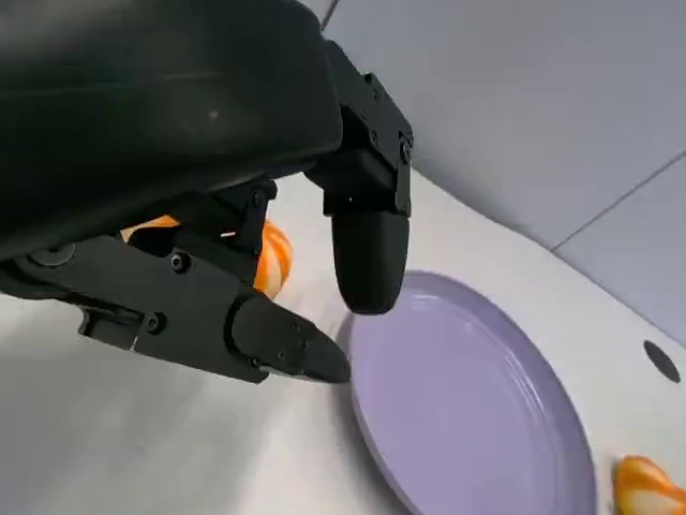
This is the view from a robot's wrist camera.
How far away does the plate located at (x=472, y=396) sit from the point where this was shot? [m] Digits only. 0.302
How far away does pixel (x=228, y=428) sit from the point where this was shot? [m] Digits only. 0.205
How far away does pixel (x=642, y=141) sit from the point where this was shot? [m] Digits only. 0.455
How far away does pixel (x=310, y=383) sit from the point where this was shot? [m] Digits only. 0.244
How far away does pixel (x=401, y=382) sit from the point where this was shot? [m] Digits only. 0.275
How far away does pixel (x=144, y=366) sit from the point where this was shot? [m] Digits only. 0.203
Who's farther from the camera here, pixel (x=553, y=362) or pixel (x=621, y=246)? pixel (x=621, y=246)
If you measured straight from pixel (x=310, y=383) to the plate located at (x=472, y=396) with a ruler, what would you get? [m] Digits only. 0.128
